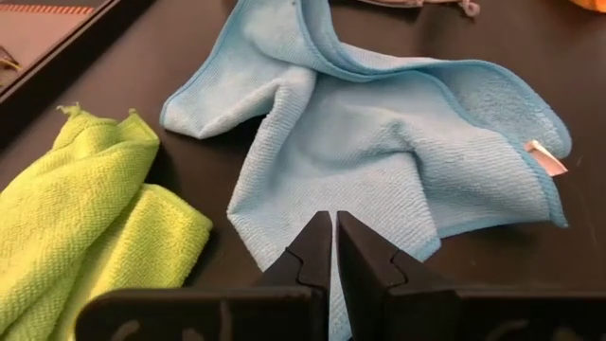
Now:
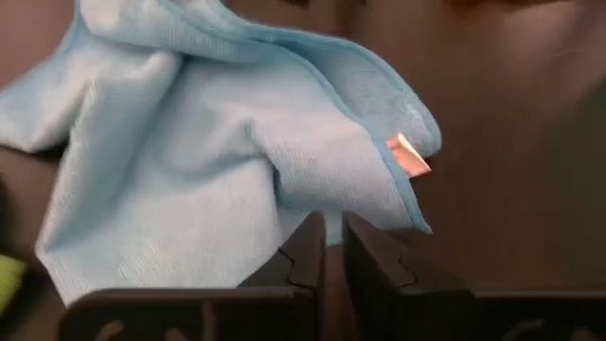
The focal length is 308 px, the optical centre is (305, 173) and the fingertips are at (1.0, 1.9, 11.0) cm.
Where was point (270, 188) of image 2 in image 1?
[417, 177]
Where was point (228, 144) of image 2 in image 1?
[376, 139]
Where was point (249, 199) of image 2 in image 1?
[399, 183]
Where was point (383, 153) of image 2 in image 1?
[522, 154]
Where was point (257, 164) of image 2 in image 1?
[402, 157]
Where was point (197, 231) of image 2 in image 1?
[354, 205]
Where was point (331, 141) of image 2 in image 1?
[473, 141]
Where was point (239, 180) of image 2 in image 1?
[387, 168]
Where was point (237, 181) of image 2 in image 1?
[389, 167]
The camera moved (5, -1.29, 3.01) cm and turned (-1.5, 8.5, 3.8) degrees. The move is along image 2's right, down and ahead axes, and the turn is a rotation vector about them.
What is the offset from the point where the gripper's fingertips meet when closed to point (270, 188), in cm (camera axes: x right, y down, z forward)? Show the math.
In image 1: (417, 177)
Lens distortion: small
With the camera's turn undone = (417, 177) rotated by (1.5, -8.5, -3.8) degrees = (367, 163)
Shift in x = 367 - 270 = 97 px
Pixels from centre = 367 - 305 = 62 px
Depth = (focal length * move right - pixels from centre * move ahead) / shift = (308 * 5 - 62 * 3.01) / 97 = (1540 - 186.62) / 97 = 1353.38 / 97 = 14.0 cm
Right of the camera = (x - centre x) * depth / focal length = (270 - 305) * 14.0 / 308 = -1.6 cm
Down from the camera = (y - centre y) * depth / focal length = (188 - 173) * 14.0 / 308 = 0.7 cm
Offset = (right, down, depth) - fingertips = (-1.6, 0.7, 14.0) - (1.0, 1.9, 11.0) = (-2.6, -1.2, 3.0) cm
Would the fingertips close on that exact spot? no
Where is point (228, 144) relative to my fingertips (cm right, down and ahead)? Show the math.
In image 1: (376, 139)
Lens distortion: small
With the camera's turn undone = (376, 139) rotated by (1.5, -8.5, -3.8) degrees = (327, 129)
Shift in x = 327 - 228 = 99 px
Pixels from centre = 327 - 305 = 22 px
Depth = (focal length * move right - pixels from centre * move ahead) / shift = (308 * 5 - 22 * 3.01) / 99 = (1540 - 66.22) / 99 = 1473.78 / 99 = 14.9 cm
Right of the camera = (x - centre x) * depth / focal length = (228 - 305) * 14.9 / 308 = -3.7 cm
Down from the camera = (y - centre y) * depth / focal length = (144 - 173) * 14.9 / 308 = -1.4 cm
Offset = (right, down, depth) - fingertips = (-3.7, -1.4, 14.9) - (1.0, 1.9, 11.0) = (-4.7, -3.3, 3.9) cm
Would the fingertips close on that exact spot? no
